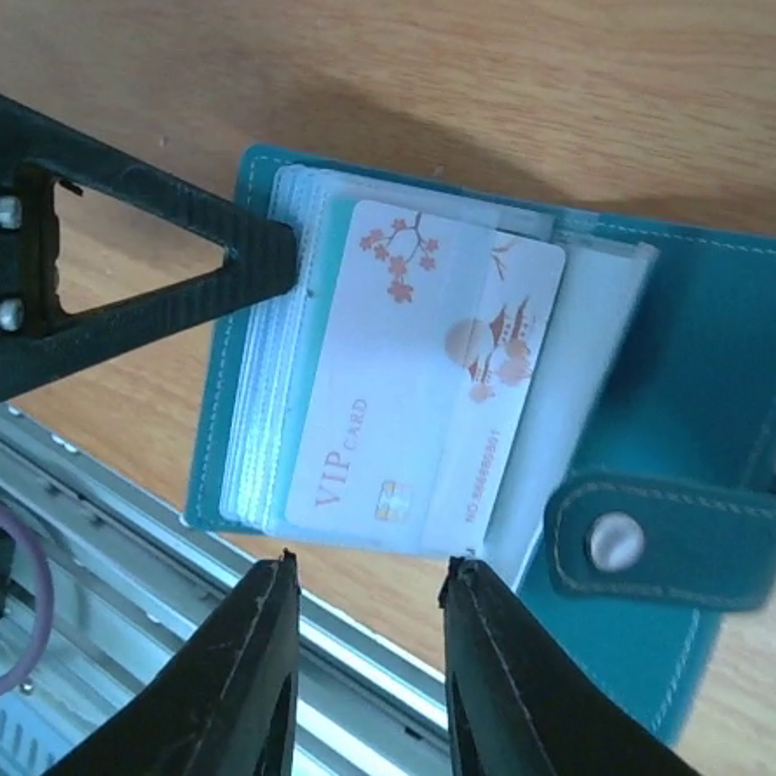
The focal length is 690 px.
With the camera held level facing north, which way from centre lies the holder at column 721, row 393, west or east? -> East
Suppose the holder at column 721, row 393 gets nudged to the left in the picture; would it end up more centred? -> Yes
